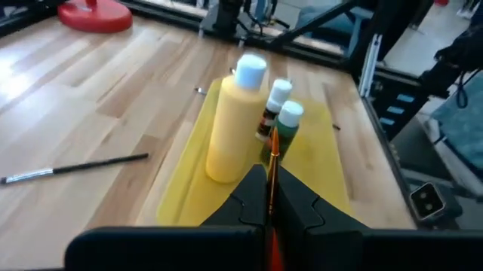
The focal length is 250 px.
**Question:** will need to grip the large yellow bottle, how wide is it
Use inches.
**Answer:** Approx. 1.8in

